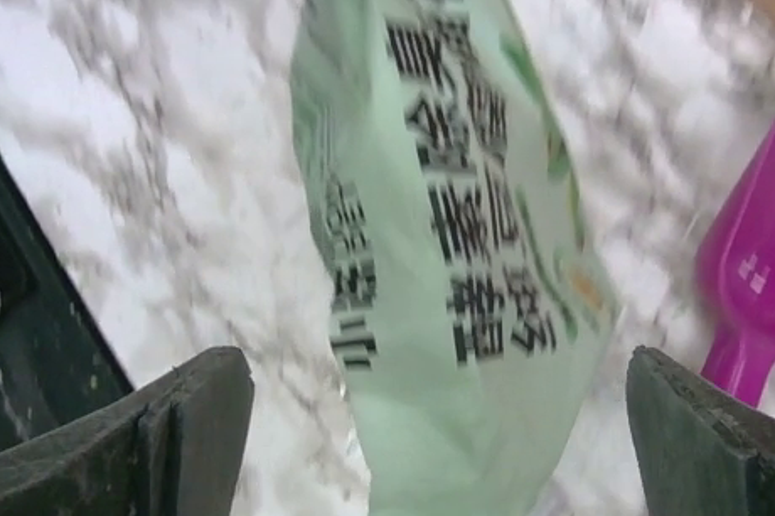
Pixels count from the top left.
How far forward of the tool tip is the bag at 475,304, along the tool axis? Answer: 4.2 cm.
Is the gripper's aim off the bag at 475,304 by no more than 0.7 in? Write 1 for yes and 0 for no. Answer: 0
